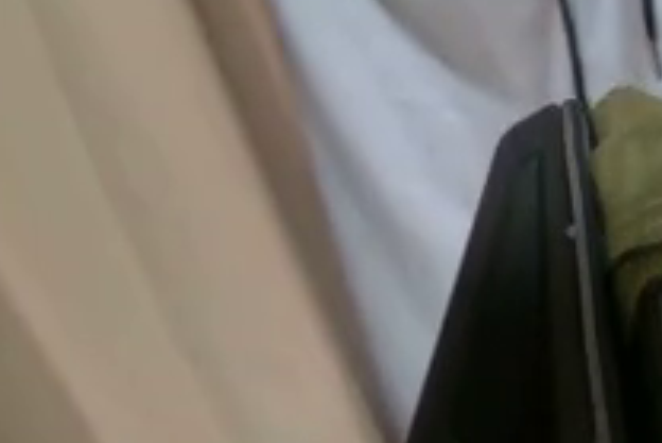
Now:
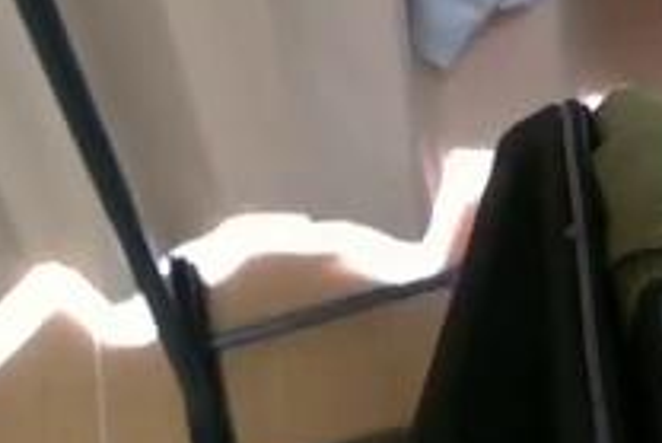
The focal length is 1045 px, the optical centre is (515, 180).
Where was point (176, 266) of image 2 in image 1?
out of view
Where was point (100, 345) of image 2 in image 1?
out of view
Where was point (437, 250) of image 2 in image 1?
out of view
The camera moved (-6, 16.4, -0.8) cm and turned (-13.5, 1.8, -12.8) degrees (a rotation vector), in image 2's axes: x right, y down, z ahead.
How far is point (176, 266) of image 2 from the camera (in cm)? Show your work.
Match in image 1: out of view, so can't triangulate
Depth by eye ~ 109.4 cm
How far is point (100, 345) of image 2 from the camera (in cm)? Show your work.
Match in image 1: out of view, so can't triangulate
Depth by eye ~ 107.1 cm
